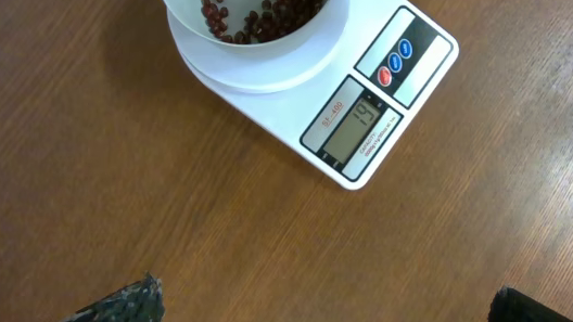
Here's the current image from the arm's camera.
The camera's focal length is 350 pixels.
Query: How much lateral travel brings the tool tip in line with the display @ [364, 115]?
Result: Roughly 2.6 cm right.
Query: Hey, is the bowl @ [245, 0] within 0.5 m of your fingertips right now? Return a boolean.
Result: true
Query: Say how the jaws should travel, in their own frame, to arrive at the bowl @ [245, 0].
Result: The gripper should go 6.4 cm left, 7.7 cm up and 22.6 cm forward.
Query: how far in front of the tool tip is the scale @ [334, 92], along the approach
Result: 20.9 cm forward.
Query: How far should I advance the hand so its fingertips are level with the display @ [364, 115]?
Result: Approximately 20.3 cm.
